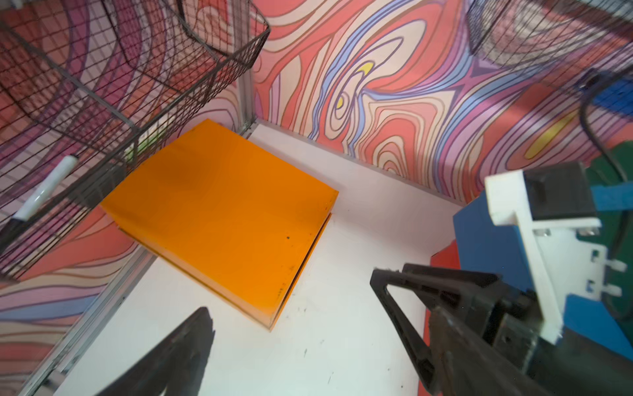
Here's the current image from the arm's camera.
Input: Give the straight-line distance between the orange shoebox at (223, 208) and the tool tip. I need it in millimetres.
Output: 332
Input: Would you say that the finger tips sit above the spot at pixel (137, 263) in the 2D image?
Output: no
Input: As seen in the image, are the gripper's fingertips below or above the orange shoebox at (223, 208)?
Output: below
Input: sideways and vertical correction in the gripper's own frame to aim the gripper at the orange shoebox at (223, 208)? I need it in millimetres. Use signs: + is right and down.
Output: -163, 105
